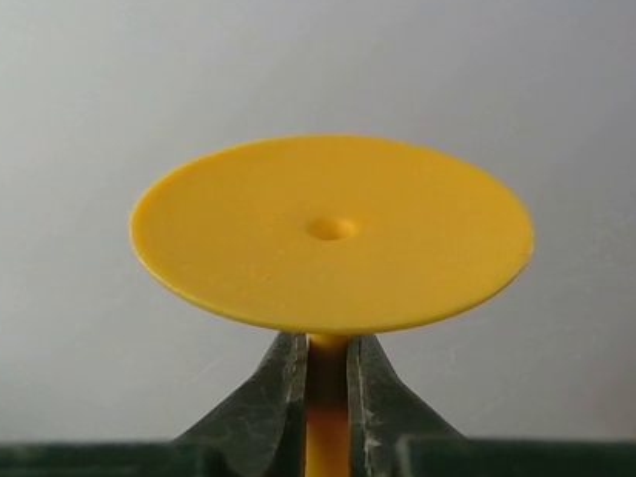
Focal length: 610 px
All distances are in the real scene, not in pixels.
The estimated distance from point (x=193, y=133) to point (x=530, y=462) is 658 millimetres.
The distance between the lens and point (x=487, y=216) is 115 millimetres.
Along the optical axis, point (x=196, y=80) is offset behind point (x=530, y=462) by 616 millimetres.
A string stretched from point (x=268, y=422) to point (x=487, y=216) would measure 58 millimetres.
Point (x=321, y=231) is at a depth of 115 millimetres.
